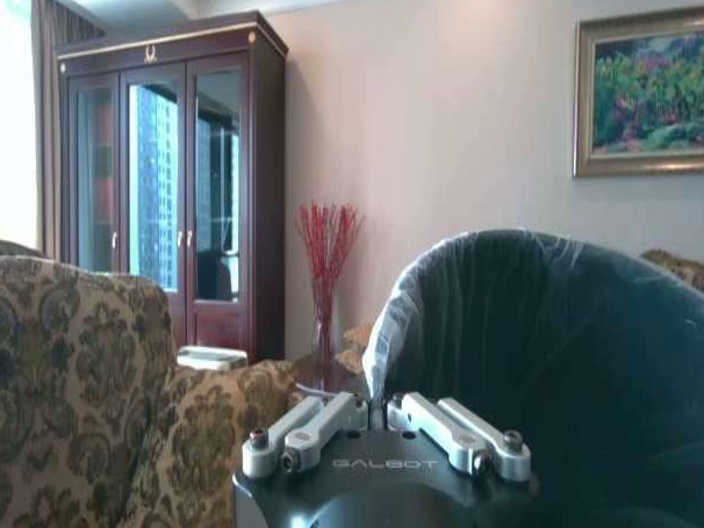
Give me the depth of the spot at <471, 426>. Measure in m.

approximately 0.13 m

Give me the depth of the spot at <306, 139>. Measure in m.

approximately 2.55 m

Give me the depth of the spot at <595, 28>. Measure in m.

approximately 2.05 m

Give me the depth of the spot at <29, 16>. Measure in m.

approximately 2.50 m

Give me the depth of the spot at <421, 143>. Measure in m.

approximately 2.34 m

